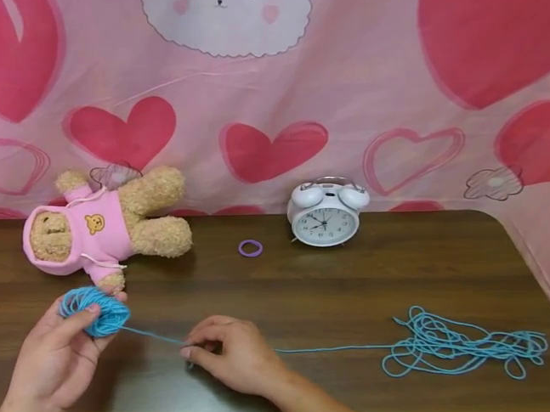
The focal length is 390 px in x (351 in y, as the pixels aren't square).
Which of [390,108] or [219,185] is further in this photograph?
[219,185]

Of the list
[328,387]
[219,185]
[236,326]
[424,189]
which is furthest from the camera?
[424,189]

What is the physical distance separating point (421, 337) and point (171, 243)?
0.388 m

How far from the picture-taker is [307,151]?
61.0cm

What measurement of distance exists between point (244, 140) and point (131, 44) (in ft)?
0.647

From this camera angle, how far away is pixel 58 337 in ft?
1.183

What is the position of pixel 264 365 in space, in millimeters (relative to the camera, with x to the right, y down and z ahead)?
(-11, 201, 436)

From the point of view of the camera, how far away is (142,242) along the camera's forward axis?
0.579 metres

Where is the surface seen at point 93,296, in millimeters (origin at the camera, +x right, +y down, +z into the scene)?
(-206, 114, 414)

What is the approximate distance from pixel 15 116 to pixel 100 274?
27.6cm

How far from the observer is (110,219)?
588 mm

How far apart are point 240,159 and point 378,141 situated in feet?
0.669

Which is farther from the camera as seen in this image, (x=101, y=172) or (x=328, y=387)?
(x=101, y=172)

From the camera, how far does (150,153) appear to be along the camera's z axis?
607mm

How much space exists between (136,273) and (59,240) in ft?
0.460

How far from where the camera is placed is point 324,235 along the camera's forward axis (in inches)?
26.80

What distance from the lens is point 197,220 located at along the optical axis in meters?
0.745

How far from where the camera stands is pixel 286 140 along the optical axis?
0.581m

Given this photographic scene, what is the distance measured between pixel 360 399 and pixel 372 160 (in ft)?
1.254

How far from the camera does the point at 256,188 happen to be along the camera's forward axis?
0.656 m

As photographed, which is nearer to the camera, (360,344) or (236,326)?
(236,326)

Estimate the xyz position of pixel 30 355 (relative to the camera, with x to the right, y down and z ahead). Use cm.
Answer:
(-24.5, 16.7, 35.0)

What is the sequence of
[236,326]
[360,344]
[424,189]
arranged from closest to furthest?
[236,326], [360,344], [424,189]
